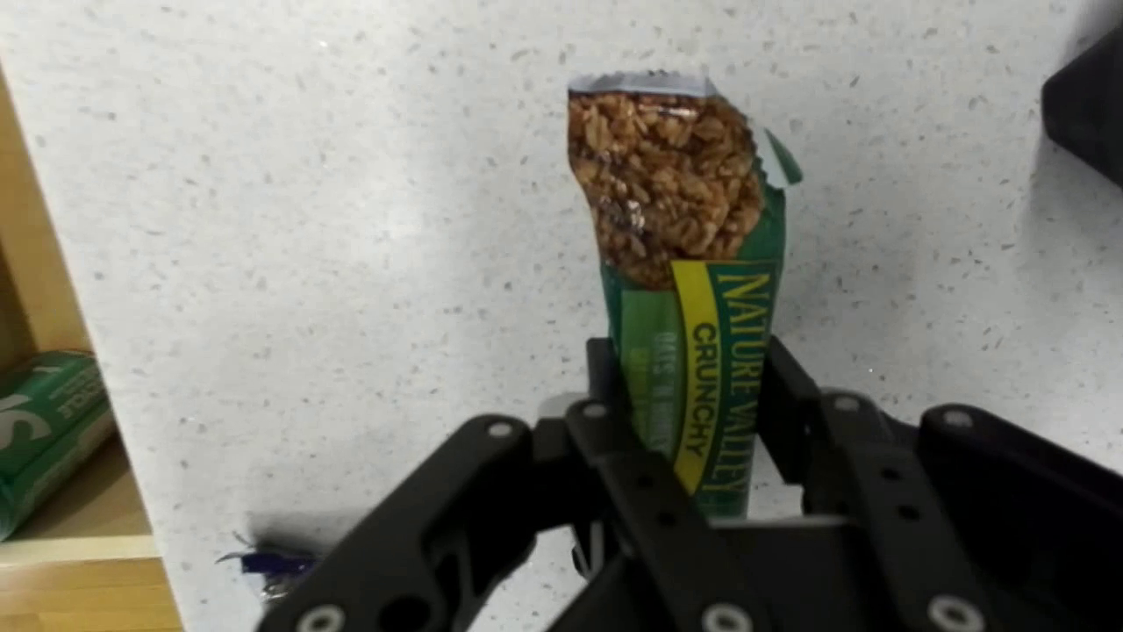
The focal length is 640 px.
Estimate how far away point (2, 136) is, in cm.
31.5
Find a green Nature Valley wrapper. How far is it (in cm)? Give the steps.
Location: (684, 172)
Opposite edges: (663, 73), (751, 449)
Span in the image = √((751 − 663)² + (449 − 73)²) = 386 px
True span ≈ 8.8 cm
Depth = focal length × true span / span in the image = 640 × 8.8 / 386 = 14.6 cm
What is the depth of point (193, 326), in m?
0.194
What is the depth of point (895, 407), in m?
0.214
